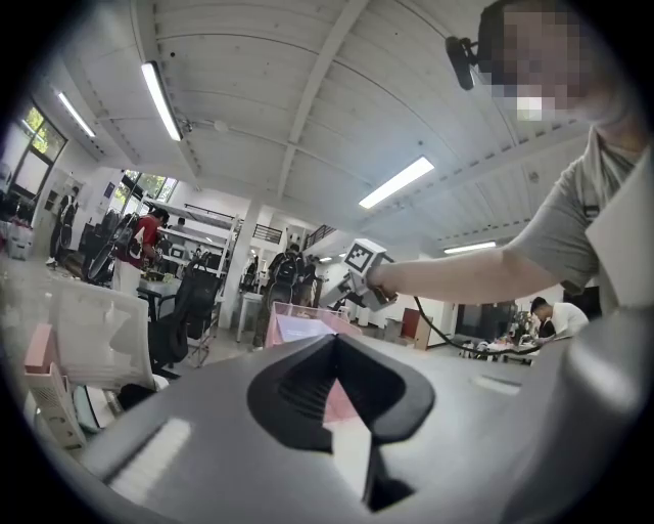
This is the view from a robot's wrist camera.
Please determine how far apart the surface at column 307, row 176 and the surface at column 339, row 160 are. About 72.0 cm.
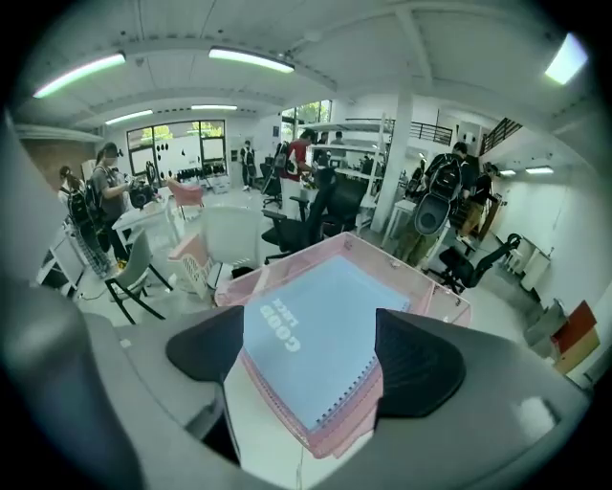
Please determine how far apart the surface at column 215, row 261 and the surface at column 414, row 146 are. About 869.3 cm.
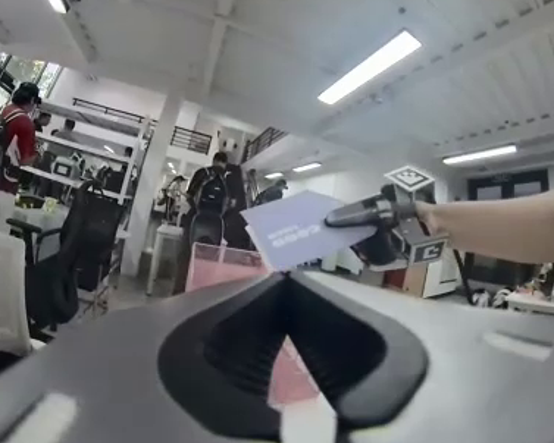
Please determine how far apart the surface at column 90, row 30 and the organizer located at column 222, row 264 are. About 341.4 cm.
